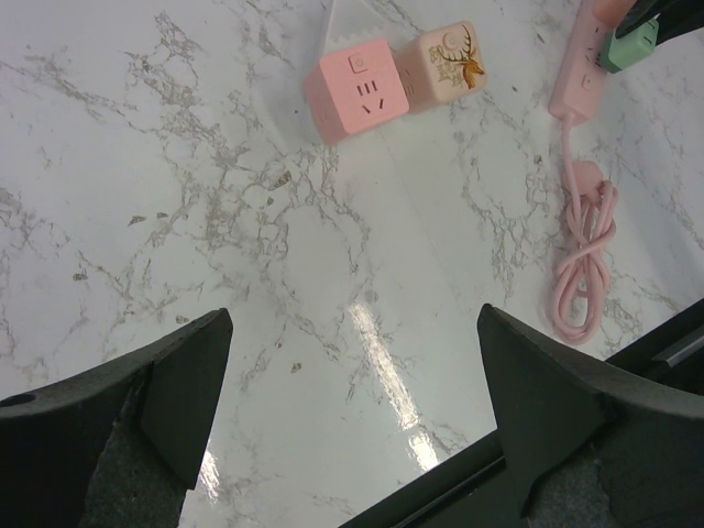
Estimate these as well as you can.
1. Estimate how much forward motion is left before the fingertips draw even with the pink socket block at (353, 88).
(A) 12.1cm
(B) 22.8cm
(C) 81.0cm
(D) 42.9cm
(B)
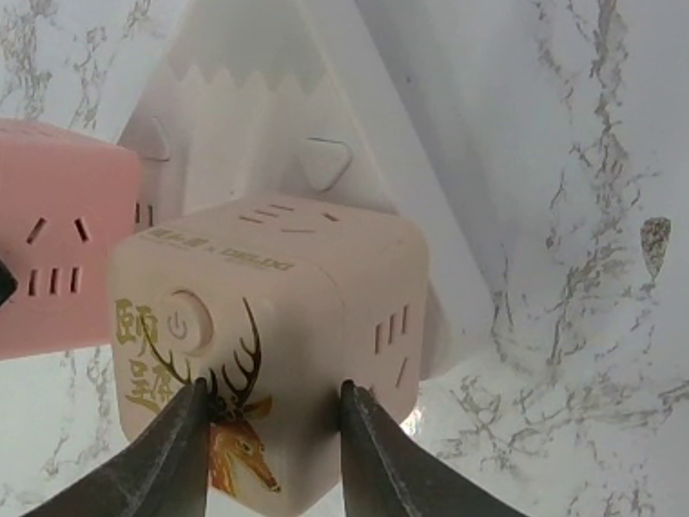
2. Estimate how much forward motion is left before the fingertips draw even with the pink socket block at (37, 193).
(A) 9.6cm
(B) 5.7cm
(B)
